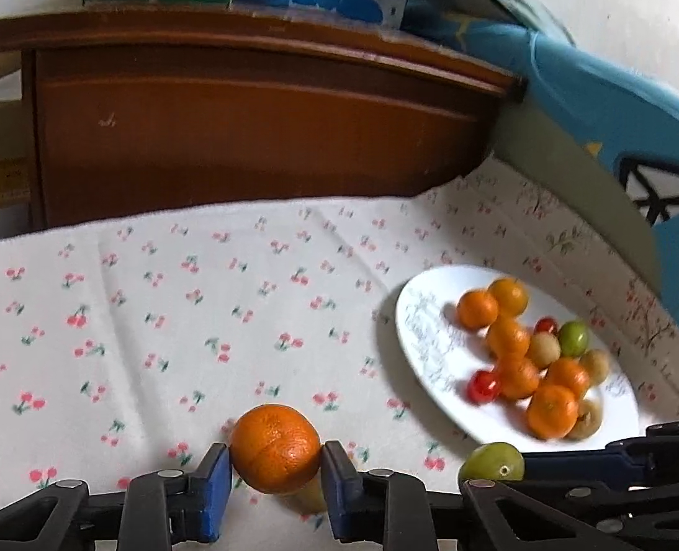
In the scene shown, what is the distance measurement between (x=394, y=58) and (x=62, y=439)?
0.383 m

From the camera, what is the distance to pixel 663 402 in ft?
1.022

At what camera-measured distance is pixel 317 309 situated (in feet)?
1.016

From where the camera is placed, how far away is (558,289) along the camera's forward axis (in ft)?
1.291

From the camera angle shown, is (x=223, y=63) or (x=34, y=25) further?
(x=223, y=63)

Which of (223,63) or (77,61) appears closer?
(77,61)

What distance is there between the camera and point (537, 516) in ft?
0.256

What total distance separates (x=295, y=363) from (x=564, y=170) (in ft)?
1.075

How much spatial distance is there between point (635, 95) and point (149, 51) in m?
0.406

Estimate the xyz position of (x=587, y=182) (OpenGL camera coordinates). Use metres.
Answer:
(0.233, 0.094, -0.385)

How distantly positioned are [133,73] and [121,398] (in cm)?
25.7

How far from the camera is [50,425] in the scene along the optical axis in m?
0.185

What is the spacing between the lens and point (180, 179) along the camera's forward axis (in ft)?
1.296

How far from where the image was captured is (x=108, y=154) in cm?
35.2

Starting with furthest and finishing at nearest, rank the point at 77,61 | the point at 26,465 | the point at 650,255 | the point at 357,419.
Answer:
1. the point at 650,255
2. the point at 77,61
3. the point at 357,419
4. the point at 26,465

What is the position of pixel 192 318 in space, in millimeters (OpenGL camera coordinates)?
(-89, -25, -271)

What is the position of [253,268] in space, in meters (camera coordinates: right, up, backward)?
(-0.060, 0.005, -0.325)

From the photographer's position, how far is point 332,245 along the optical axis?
0.378m

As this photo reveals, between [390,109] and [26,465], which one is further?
[390,109]

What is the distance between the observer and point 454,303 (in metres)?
0.351

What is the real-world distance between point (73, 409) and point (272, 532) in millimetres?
117

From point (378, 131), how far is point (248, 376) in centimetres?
28.9

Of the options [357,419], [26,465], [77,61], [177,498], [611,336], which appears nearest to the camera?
[177,498]
